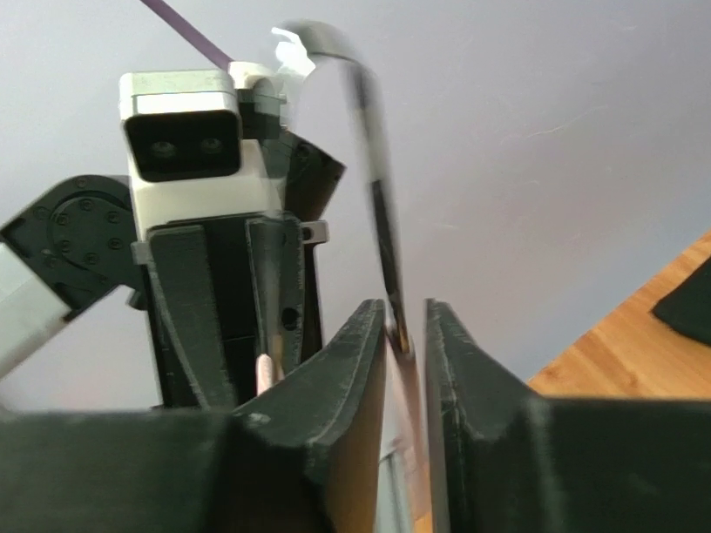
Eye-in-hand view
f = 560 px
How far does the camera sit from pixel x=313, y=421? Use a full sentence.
The z-distance from the camera to pixel x=313, y=421 is 7.4 cm.
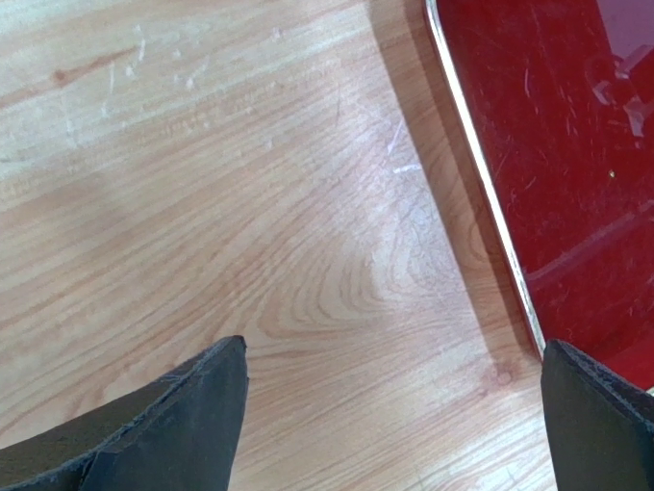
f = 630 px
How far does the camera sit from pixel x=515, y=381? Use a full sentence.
The z-distance from the camera to pixel x=515, y=381 is 21.1 cm.
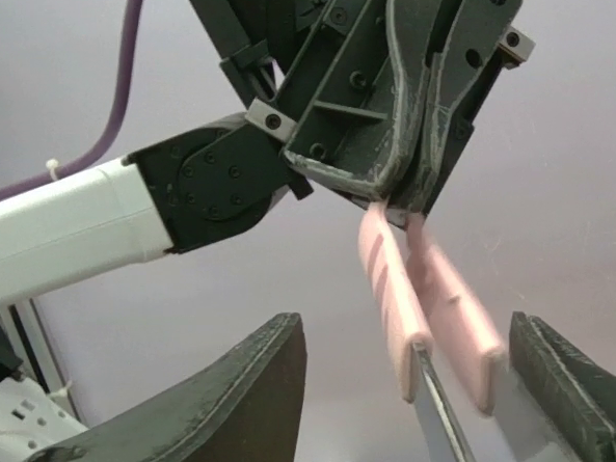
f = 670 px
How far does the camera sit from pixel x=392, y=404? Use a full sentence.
The z-distance from the camera to pixel x=392, y=404 is 75.4 cm.
